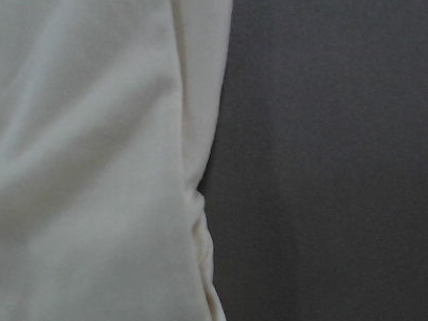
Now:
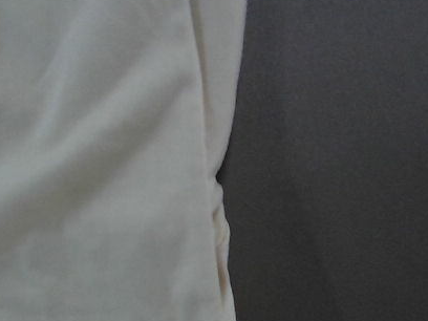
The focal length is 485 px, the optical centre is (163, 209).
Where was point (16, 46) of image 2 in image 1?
out of view
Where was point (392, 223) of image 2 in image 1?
[390, 242]
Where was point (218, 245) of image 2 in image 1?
[201, 264]
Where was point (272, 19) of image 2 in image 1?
[260, 21]
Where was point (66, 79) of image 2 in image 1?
[39, 82]
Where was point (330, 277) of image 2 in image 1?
[323, 300]
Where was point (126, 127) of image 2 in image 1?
[102, 135]
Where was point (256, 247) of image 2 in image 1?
[242, 266]
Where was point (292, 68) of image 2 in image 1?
[281, 74]
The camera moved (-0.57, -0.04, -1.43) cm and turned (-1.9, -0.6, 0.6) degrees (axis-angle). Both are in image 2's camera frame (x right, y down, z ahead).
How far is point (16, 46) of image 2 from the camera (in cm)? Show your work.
In image 1: out of view, so can't triangulate
Estimated depth ≈ 18.7 cm
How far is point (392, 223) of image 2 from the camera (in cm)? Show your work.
In image 1: (390, 242)
Lens distortion: small
With the camera's turn undone = (390, 242) rotated by (1.9, 0.6, -0.6) degrees = (396, 224)
Shift in x = 396 - 392 = 4 px, too small to triangulate
Estimated depth ≈ 16.6 cm
